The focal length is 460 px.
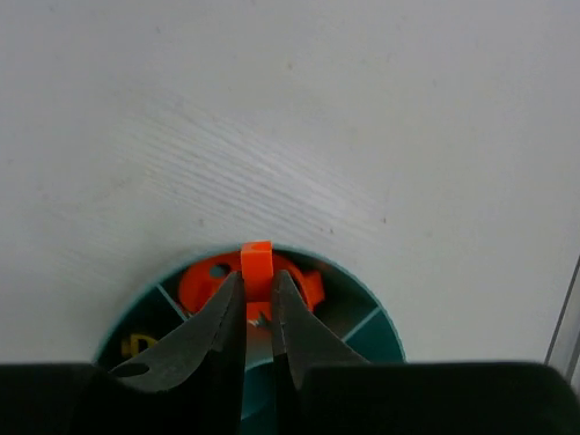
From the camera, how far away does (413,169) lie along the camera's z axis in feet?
1.087

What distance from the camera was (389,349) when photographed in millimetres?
227

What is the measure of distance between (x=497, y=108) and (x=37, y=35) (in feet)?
1.052

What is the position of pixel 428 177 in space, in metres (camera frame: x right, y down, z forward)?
(0.101, -0.029, 0.335)

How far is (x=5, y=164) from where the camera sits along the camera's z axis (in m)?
0.251

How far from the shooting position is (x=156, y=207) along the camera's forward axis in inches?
10.85

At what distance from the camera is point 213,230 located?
0.939 ft

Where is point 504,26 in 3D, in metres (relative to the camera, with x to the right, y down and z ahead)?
(0.167, -0.149, 0.359)

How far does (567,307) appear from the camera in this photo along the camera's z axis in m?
0.378

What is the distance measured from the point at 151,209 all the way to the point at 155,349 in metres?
0.202

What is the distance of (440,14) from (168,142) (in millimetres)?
223

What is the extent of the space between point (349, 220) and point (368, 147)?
0.174 feet

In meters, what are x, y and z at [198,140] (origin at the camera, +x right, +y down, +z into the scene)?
(-0.057, -0.048, 0.284)

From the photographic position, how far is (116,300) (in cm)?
26.7

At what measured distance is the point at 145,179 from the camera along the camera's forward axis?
0.899ft

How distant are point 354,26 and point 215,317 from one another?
0.275m

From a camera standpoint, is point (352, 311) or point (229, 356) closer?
point (229, 356)

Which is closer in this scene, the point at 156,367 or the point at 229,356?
the point at 156,367

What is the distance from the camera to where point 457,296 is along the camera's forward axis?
341 mm

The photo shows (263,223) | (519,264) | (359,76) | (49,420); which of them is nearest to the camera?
(49,420)

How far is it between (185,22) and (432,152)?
0.629 ft

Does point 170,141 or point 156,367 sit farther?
point 170,141

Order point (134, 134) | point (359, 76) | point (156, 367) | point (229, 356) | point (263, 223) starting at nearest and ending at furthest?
point (156, 367), point (229, 356), point (134, 134), point (263, 223), point (359, 76)
